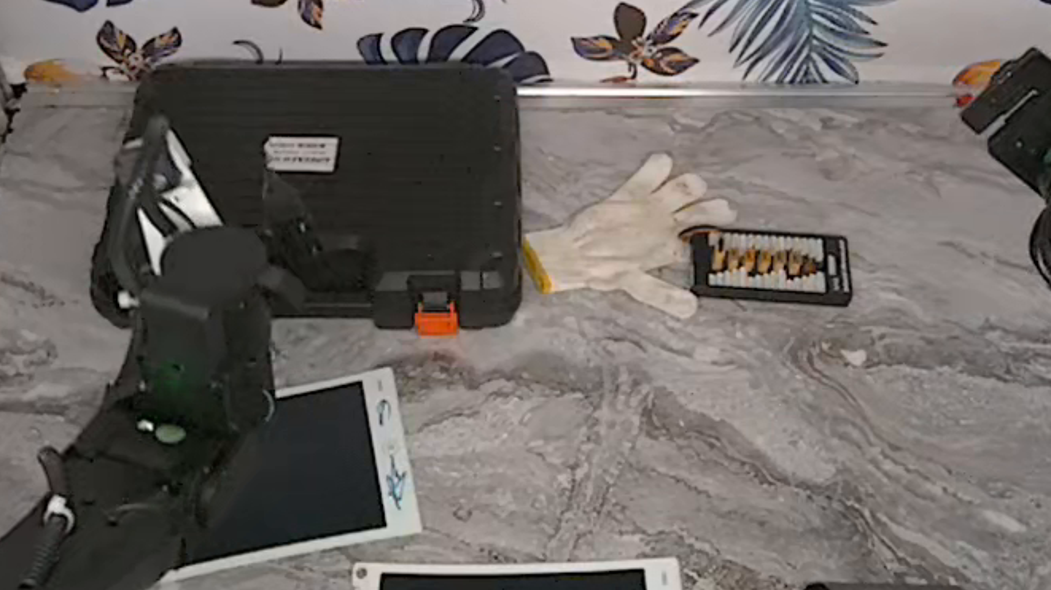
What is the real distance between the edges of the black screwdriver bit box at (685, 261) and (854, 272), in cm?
15.2
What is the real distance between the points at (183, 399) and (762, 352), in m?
0.567
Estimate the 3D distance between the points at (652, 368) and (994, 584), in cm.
31.5
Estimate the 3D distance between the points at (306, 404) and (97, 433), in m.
0.392
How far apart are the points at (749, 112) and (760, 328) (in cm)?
27.6
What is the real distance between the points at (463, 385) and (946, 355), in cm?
42.7
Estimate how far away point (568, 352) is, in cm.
104.7
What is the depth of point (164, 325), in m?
0.625
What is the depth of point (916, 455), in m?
0.982
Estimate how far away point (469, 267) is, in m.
1.005
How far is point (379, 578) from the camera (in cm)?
90.9
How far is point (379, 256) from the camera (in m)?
1.015
